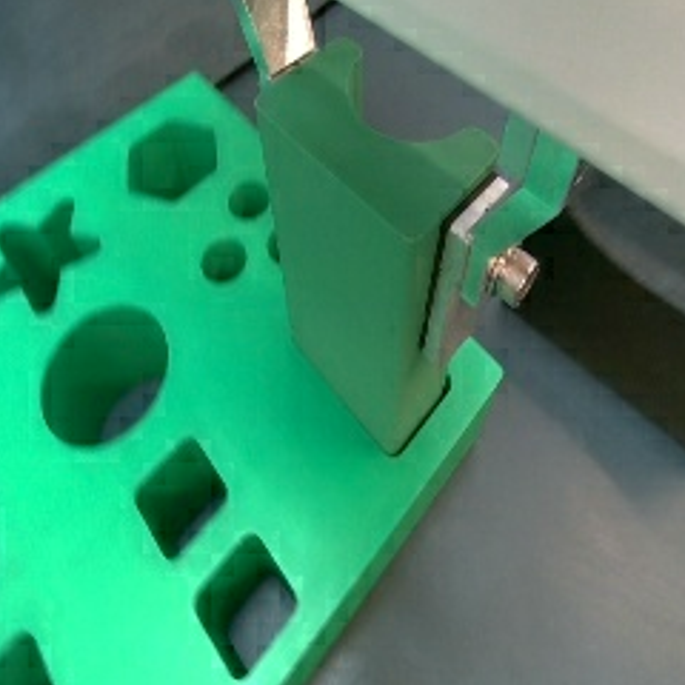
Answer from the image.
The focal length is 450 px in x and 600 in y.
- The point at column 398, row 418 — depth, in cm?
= 14.7
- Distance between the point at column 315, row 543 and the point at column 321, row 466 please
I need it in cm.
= 2.1
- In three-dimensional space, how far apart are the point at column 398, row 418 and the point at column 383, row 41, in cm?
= 30.7
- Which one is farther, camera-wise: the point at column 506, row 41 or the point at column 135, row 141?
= point at column 135, row 141
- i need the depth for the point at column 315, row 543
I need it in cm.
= 15.3
